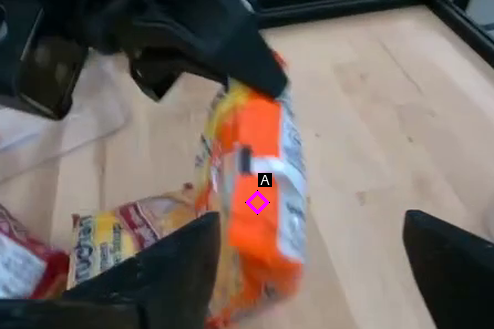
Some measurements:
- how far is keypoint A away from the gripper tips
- About 3.0 cm
